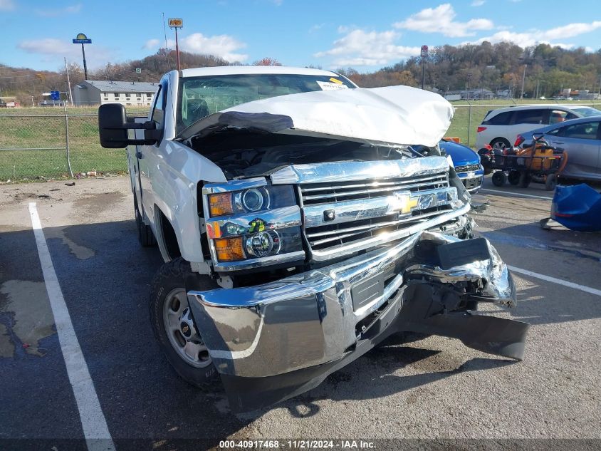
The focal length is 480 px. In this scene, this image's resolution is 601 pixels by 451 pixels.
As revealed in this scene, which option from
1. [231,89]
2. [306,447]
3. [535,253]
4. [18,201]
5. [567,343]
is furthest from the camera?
[18,201]

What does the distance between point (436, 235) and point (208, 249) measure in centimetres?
149

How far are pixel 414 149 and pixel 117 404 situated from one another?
9.43 ft

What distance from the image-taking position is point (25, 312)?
4.51 meters

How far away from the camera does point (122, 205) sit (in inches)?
383

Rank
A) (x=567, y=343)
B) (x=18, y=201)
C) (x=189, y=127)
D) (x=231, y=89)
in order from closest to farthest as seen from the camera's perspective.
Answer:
(x=189, y=127)
(x=567, y=343)
(x=231, y=89)
(x=18, y=201)

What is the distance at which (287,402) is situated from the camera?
10.1 ft

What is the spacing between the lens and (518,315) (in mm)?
4217

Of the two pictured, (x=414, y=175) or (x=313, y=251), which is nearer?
(x=313, y=251)

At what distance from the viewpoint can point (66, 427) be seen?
2831mm

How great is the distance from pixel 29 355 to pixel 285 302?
8.39ft

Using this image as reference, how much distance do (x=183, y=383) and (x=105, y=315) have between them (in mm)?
1554

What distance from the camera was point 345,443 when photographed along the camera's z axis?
2.64 m

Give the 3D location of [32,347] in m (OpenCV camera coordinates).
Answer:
(-2.15, 0.98, 3.84)

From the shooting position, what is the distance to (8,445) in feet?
8.73

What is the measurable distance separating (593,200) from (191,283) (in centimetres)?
615

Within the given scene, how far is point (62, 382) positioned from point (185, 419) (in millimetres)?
1056

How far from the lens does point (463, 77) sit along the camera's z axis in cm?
4705

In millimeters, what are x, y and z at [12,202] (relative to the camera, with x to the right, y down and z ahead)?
(-6007, -475, 9989)

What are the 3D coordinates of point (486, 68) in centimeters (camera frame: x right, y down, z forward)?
(2499, -2102, 6423)

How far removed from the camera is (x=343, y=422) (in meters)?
2.82

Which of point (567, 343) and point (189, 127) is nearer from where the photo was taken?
point (189, 127)
